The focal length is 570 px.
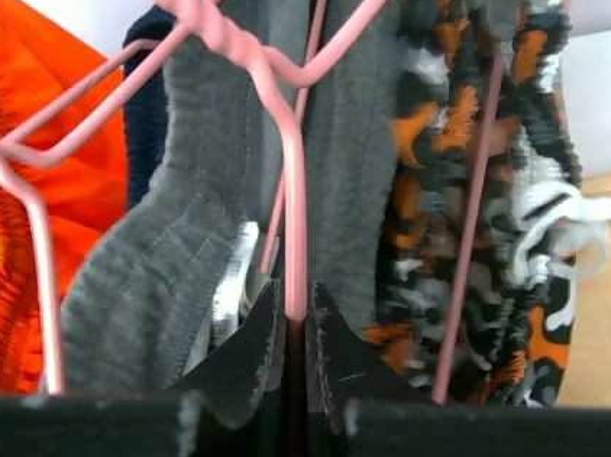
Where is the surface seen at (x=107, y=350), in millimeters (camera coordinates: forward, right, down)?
(197, -70, 43)

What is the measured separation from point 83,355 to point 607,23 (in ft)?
1.863

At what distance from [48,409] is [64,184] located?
33.5cm

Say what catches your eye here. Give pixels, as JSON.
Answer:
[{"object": "grey shorts", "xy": [220, 164]}, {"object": "pink hanger wire", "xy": [296, 194]}]

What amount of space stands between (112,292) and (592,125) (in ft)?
1.775

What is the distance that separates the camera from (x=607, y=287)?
50.2cm

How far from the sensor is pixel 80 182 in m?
0.350

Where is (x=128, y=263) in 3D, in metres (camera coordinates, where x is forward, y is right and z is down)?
(0.201, -0.063, 0.013)

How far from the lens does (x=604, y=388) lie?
47.2cm

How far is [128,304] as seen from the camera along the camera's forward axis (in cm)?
20.0

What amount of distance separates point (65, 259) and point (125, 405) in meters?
0.314

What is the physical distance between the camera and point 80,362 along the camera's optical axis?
0.191m

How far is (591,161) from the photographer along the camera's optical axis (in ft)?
1.841

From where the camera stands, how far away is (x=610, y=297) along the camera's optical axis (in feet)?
1.635

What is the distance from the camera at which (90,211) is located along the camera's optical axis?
35.1cm
